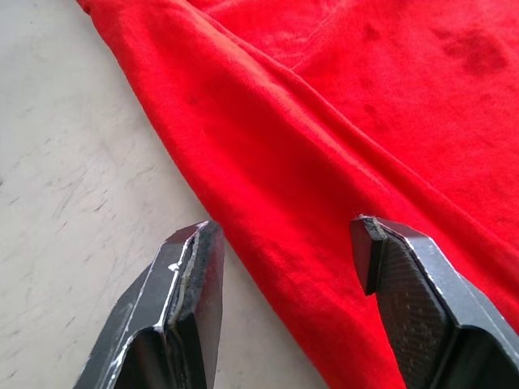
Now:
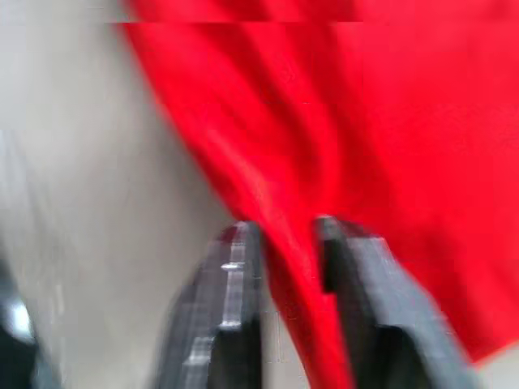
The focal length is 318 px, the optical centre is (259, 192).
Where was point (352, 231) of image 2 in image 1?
on the gripper
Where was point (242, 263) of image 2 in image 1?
moved
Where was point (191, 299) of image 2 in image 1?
on the gripper
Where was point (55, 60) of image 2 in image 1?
[37, 352]
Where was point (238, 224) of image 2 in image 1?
on the gripper
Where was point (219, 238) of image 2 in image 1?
on the gripper
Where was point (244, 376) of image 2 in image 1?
on the gripper
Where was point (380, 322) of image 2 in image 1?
on the gripper
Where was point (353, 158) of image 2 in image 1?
out of view
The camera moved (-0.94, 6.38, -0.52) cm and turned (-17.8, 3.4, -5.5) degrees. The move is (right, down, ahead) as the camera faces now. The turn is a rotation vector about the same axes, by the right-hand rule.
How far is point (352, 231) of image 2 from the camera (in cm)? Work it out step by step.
Same point in image 1: it moves with the camera, so can't triangulate
Depth ≈ 8.0 cm
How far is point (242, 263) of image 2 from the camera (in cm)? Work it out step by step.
Same point in image 1: it moved, so can't triangulate
Depth ≈ 7.0 cm
